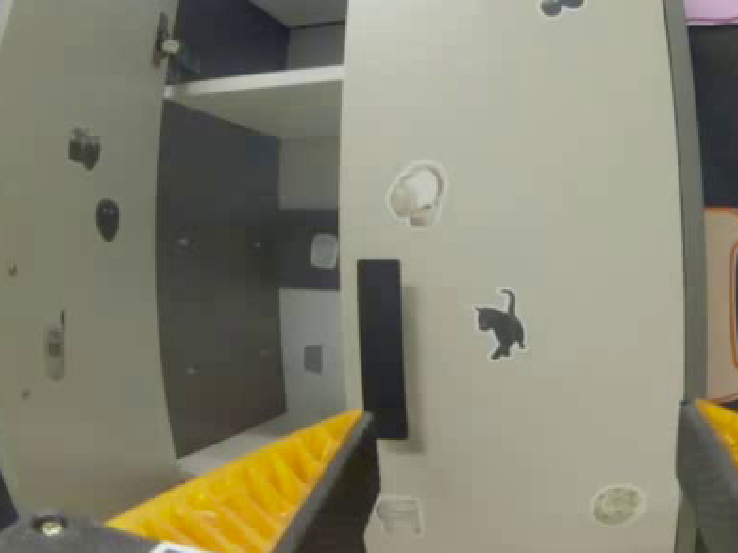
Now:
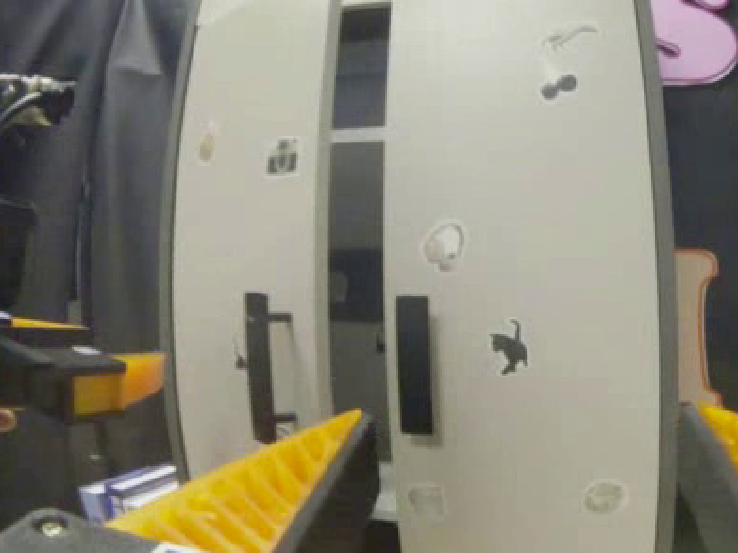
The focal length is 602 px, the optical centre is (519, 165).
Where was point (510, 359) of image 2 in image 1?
[502, 340]
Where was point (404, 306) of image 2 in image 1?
[369, 271]
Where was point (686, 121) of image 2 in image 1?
[714, 63]
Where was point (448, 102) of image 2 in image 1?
[433, 30]
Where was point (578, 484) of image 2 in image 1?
[586, 485]
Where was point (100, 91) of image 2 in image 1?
hidden
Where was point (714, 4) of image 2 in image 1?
out of view
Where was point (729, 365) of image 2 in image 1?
out of view
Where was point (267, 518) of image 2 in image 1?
on the gripper
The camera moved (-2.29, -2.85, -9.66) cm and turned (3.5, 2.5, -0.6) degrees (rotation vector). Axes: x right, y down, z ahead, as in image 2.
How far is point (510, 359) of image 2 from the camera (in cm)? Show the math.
In image 1: (502, 340)
Lens distortion: too large to triangulate
Estimated depth ≈ 51.9 cm
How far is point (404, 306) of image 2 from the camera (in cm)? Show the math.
In image 1: (369, 271)
Lens distortion: too large to triangulate
Estimated depth ≈ 51.3 cm
